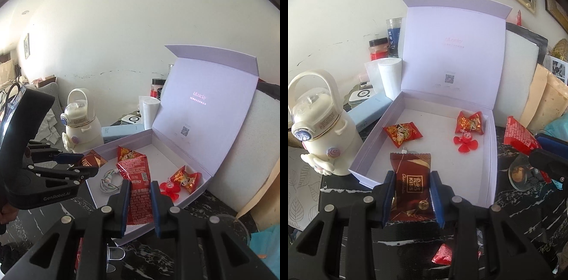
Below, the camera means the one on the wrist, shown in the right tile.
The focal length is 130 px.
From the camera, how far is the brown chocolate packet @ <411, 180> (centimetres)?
11
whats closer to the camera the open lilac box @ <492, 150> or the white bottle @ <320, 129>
white bottle
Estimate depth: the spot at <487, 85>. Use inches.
10
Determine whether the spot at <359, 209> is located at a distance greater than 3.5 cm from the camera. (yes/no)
Yes.
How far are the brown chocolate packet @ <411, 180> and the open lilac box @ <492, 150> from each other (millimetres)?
174
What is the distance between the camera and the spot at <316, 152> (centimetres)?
14
